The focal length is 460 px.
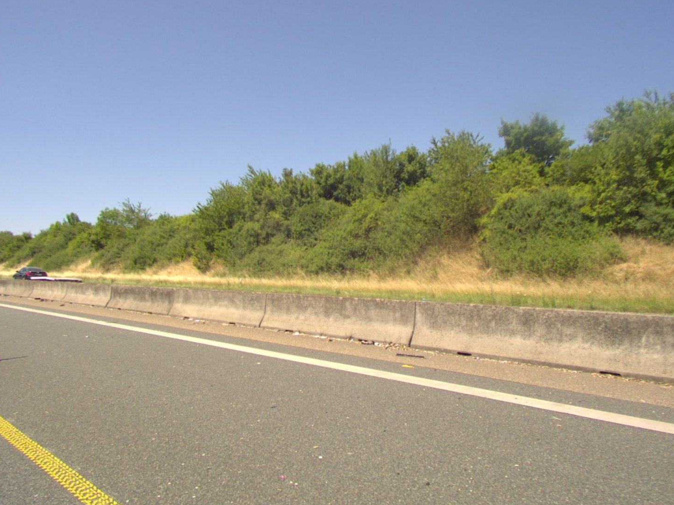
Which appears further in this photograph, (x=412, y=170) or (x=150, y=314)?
(x=412, y=170)

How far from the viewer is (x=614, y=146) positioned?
29.9m

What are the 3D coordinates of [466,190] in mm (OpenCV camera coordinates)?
(9435, -4393, 34439)

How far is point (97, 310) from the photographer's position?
15010 millimetres

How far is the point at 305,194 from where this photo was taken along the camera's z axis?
46.2 m

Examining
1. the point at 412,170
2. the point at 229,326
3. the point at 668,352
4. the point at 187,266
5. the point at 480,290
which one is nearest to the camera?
the point at 668,352

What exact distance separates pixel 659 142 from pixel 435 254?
47.4ft

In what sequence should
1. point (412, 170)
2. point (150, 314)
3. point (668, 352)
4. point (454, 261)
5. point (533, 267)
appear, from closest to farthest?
point (668, 352) < point (150, 314) < point (533, 267) < point (454, 261) < point (412, 170)

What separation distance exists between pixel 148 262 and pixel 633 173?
1942 inches

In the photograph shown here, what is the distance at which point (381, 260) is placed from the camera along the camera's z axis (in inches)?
1392

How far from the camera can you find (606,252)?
2573 centimetres

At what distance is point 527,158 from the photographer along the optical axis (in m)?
38.4

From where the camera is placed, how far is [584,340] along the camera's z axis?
6491mm

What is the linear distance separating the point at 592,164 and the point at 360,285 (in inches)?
705

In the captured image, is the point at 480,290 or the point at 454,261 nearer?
the point at 480,290

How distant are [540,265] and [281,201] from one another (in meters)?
27.1

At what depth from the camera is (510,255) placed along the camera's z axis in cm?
2902

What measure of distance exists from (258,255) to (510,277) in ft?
74.6

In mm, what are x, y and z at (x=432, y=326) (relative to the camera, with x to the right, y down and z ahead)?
(1612, 1232, 7893)

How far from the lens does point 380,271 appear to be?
34.8 meters

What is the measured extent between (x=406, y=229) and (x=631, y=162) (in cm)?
1475

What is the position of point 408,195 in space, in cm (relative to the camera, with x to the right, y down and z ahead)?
(622, -485, 4062)

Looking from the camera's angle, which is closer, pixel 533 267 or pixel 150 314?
pixel 150 314
